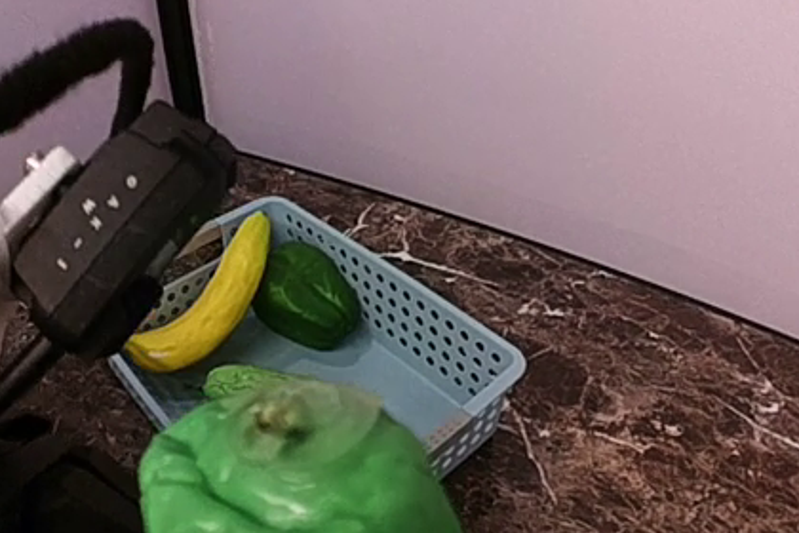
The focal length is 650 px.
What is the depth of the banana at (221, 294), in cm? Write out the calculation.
Physical size ≈ 13.8 cm
Edge pixels: (147, 371), (269, 245)
Apparent size = sqrt((269 - 147)^2 + (371 - 245)^2) = 175 px
Distance = focal length * physical size / apparent size = 650 * 13.8 / 175 = 51.3 cm
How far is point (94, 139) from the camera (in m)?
0.738
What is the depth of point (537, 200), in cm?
65.9
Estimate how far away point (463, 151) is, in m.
0.675
